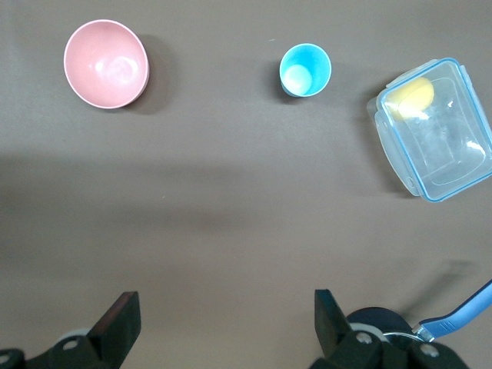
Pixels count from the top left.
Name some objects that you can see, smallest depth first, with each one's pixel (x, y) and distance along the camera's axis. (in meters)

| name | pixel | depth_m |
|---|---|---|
| yellow lemon | [410, 101] | 0.463 |
| clear plastic container | [433, 129] | 0.478 |
| pink bowl | [106, 64] | 0.506 |
| blue cup | [305, 69] | 0.513 |

